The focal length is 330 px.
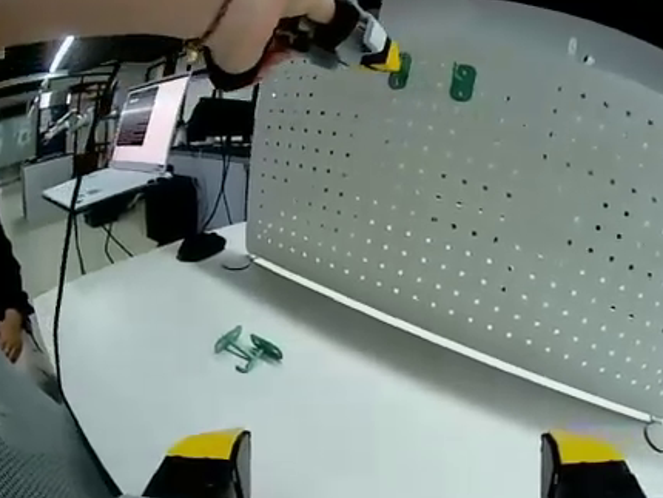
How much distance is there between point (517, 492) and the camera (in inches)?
7.10

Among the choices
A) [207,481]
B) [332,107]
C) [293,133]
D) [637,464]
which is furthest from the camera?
[293,133]

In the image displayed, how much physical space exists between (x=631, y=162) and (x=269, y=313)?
1.518 ft

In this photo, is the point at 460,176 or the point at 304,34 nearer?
the point at 304,34

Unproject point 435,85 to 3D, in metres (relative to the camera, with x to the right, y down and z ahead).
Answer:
(0.107, -0.187, 0.319)

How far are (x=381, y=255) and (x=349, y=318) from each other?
0.315ft

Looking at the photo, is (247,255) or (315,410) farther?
(247,255)

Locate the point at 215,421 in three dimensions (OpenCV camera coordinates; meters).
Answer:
(-0.111, 0.148, 0.249)

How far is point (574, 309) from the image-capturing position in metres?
0.277

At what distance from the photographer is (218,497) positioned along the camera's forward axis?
64 mm

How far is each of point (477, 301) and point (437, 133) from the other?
200 mm

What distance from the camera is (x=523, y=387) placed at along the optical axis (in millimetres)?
308

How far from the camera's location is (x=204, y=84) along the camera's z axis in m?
4.705

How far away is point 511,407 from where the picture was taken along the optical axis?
27.9cm

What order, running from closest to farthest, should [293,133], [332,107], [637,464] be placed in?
[637,464] < [332,107] < [293,133]

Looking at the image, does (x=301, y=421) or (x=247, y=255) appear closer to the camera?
(x=301, y=421)

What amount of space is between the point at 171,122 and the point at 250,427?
26.58 inches

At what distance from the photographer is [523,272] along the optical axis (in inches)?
12.08

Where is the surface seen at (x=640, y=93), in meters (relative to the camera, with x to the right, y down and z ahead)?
(0.290, -0.172, 0.184)

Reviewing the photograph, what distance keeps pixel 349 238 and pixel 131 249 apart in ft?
8.560

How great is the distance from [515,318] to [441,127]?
234mm

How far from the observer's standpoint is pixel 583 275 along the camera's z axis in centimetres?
26.5

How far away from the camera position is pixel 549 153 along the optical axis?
264 mm
